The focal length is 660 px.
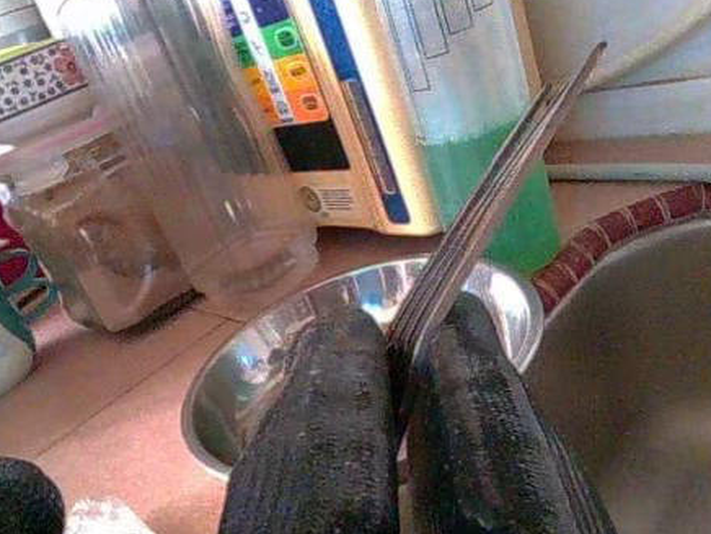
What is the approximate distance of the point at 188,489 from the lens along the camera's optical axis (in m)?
0.28

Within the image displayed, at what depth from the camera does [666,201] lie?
368 mm

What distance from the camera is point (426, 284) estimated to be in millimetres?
89

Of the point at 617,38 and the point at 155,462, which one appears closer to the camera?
the point at 155,462

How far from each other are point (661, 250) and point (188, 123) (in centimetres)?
27.9

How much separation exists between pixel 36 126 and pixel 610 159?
366 millimetres

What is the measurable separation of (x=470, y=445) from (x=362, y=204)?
0.34 metres

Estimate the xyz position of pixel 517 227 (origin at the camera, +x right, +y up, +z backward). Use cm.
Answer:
(8.2, 2.0, -33.6)

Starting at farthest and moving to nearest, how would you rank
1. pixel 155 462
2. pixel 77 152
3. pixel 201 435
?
pixel 77 152
pixel 155 462
pixel 201 435

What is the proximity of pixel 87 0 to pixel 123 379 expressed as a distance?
220mm

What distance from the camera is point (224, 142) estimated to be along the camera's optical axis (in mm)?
404

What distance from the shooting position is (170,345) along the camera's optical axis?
42.1 centimetres

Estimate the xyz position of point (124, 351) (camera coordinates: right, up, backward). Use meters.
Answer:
(-0.157, -0.057, -0.437)

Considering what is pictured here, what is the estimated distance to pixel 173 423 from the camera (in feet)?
1.10

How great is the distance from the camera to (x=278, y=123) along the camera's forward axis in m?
0.42

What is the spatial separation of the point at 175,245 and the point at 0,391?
0.16 meters

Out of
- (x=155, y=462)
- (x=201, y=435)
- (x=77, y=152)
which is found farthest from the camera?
(x=77, y=152)

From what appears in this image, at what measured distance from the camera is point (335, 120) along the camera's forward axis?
378mm

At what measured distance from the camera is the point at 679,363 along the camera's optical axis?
0.37 m

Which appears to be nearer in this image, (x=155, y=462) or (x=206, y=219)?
(x=155, y=462)

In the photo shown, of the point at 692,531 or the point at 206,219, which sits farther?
the point at 206,219

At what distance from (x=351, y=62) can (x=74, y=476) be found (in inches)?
10.05

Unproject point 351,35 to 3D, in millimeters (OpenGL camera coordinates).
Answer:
(-3, 117, -338)
